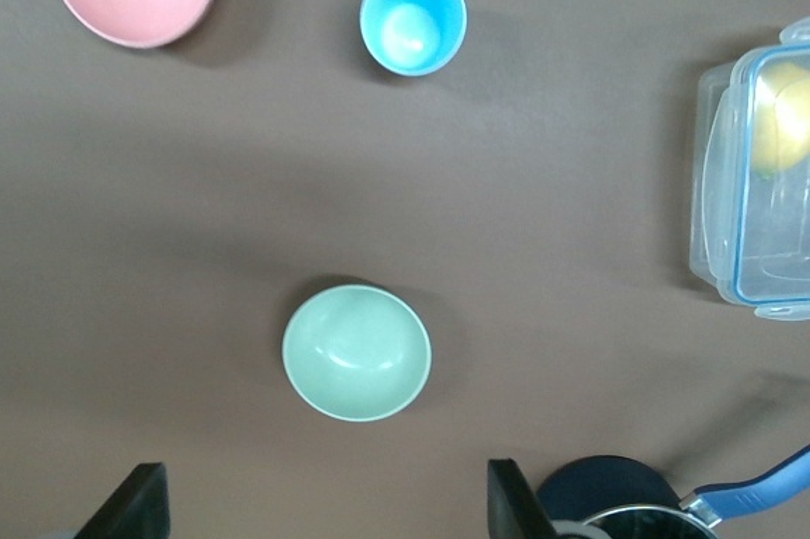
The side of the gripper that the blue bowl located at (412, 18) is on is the right.
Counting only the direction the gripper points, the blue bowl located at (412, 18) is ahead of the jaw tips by 33.0 centimetres.
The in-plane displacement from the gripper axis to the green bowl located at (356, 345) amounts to 0.6 centimetres to the right and 5.9 centimetres down.
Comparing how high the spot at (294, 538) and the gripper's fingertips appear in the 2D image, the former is lower.
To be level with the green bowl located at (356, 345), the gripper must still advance 37.4 centimetres.
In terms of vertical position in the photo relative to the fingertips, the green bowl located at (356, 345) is further up.
